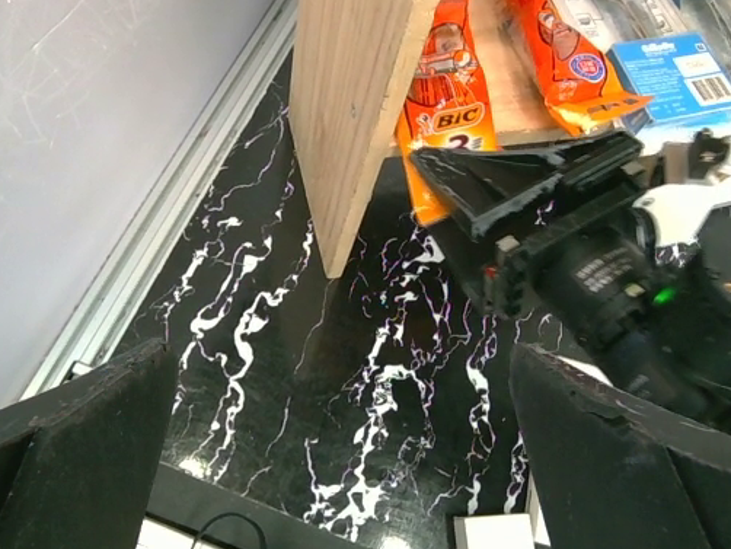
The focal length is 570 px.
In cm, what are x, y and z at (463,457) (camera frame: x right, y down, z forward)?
(8.9, 16.6, 51.1)

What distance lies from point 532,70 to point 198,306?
0.344m

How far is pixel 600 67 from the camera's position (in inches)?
15.33

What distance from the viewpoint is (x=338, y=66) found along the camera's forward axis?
0.402 m

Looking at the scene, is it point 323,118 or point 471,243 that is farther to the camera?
point 323,118

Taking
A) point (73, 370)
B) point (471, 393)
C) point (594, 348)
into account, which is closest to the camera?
point (594, 348)

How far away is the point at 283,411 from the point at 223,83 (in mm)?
386

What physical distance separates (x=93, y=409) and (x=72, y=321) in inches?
18.39

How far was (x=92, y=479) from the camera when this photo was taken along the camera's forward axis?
97 millimetres

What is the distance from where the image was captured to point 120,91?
0.465 meters

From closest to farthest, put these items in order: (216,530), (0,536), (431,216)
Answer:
(0,536)
(431,216)
(216,530)

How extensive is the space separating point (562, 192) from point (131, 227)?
42.1 cm

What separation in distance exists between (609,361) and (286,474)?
0.303 metres

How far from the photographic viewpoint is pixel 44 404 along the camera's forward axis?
9.5cm

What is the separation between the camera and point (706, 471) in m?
0.071

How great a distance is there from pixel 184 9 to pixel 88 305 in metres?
0.284

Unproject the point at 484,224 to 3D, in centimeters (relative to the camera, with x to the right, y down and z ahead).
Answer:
(6.2, -2.6, 30.1)

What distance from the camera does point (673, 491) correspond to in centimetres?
7.7

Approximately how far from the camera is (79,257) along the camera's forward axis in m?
0.510

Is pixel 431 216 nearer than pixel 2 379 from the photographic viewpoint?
Yes

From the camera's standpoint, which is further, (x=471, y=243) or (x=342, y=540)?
(x=342, y=540)

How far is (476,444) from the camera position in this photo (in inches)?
20.40

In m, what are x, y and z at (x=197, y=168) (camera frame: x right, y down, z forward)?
(-0.176, -0.111, 0.592)
